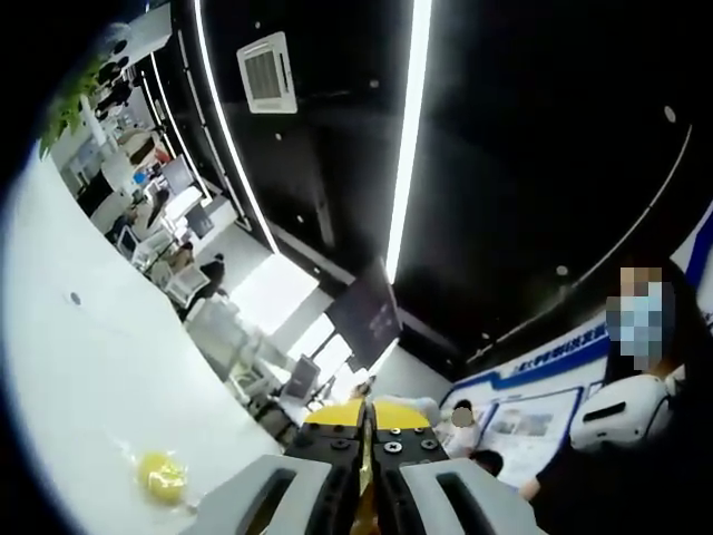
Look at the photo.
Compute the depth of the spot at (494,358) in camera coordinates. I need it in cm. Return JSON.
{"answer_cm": 311.9}
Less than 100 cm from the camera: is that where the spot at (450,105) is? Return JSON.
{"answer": false}
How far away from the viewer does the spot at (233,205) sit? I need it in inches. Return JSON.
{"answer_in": 206.0}
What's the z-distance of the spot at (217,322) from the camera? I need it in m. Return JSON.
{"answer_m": 1.367}
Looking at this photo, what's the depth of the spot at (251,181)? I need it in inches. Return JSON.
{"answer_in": 145.7}
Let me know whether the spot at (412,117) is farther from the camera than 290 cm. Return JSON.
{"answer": false}
